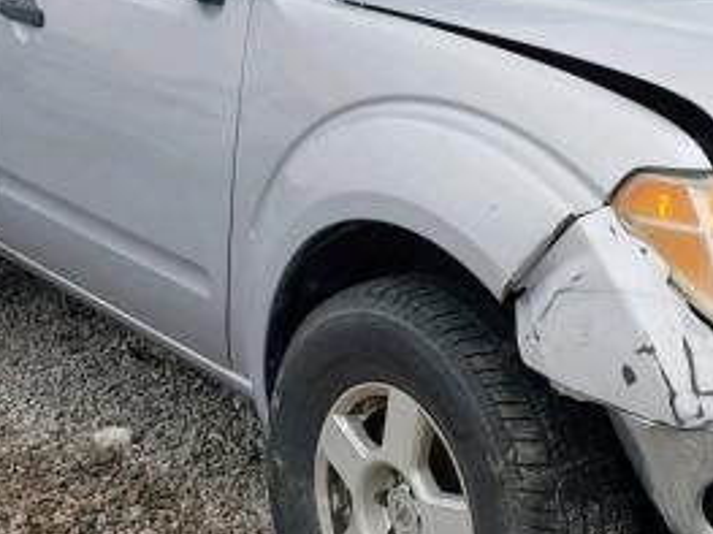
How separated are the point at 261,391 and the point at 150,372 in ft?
5.32

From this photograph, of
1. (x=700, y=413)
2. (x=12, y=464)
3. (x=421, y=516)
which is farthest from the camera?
(x=12, y=464)

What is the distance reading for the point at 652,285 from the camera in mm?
2144

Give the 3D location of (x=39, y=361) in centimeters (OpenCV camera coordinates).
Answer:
(-90, 27, 475)

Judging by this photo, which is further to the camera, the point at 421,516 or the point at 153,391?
the point at 153,391

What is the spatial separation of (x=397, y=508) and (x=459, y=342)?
1.23 feet

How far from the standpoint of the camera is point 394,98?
262cm

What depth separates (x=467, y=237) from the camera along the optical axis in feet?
7.79

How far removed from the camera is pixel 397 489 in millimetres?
2672

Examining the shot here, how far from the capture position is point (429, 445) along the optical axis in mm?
2584

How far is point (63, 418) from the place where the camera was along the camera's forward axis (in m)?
4.31

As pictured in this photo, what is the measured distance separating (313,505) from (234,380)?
413 mm

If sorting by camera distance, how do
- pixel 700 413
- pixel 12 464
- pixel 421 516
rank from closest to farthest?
1. pixel 700 413
2. pixel 421 516
3. pixel 12 464

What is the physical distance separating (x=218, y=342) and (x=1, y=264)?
2695mm

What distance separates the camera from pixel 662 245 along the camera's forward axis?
85.4 inches

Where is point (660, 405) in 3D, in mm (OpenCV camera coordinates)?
(394, 180, 2099)

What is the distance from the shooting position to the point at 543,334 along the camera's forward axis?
2.24 m

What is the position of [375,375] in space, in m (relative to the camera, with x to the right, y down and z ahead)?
(0.03, 0.17, 2.60)

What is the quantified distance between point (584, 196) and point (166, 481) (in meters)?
1.91

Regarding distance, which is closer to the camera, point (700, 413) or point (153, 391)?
point (700, 413)

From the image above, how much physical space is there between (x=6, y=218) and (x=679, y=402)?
88.3 inches

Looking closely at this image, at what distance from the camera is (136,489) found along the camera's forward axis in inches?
152
